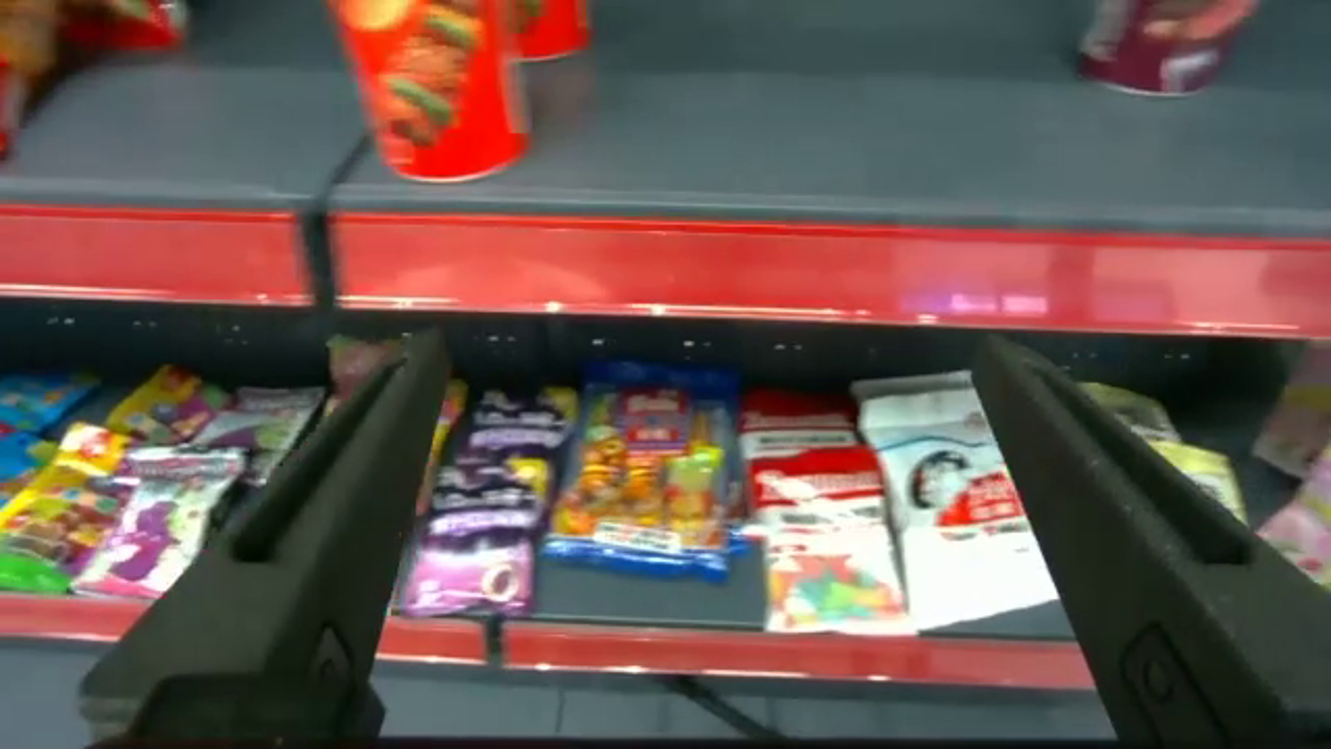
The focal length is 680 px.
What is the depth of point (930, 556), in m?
0.599
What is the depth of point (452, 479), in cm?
66.2
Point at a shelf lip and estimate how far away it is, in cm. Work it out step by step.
Pixel: (1032, 279)
Edge pixels: (828, 321), (831, 223)
Size in the image = √((831 − 828)² + (321 − 223)²) = 98 px
Actual size ≈ 4.0 cm
Depth = focal length × actual size / size in the image = 680 × 4.0 / 98 = 27.8 cm
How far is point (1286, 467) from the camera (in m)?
0.674
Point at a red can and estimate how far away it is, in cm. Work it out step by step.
Pixel: (431, 44)
Edge pixels: (362, 95), (517, 74)
Size in the image = √((517 − 362)² + (95 − 74)²) = 156 px
Actual size ≈ 6.4 cm
Depth = focal length × actual size / size in the image = 680 × 6.4 / 156 = 27.9 cm
